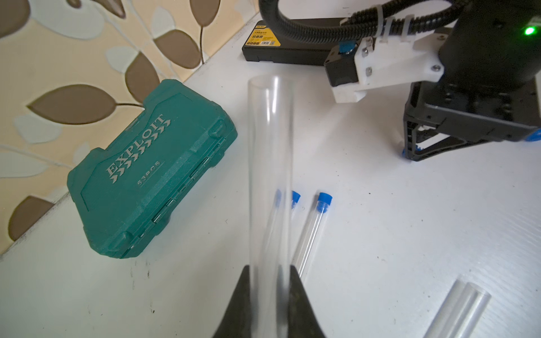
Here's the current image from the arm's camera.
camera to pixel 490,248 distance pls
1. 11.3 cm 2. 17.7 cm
2.
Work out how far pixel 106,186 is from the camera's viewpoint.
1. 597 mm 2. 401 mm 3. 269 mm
3.
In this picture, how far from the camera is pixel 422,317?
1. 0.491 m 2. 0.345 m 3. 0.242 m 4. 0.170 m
4.
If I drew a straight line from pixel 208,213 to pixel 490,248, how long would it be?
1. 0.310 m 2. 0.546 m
1.
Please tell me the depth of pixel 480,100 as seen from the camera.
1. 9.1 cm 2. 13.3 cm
2.
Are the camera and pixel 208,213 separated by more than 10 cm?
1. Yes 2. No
1.
